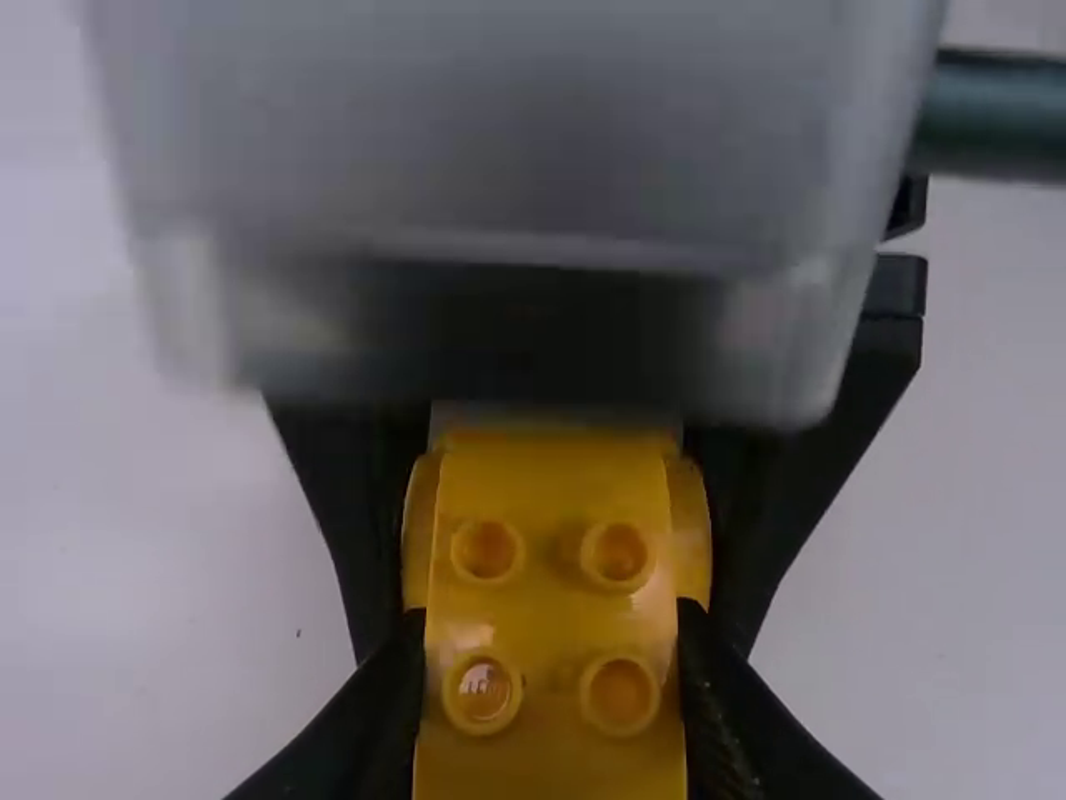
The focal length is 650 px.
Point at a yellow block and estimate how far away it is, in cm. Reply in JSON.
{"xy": [557, 540], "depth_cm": 8.8}
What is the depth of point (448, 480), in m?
0.092
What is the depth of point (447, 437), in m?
0.097
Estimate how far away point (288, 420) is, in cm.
9.5
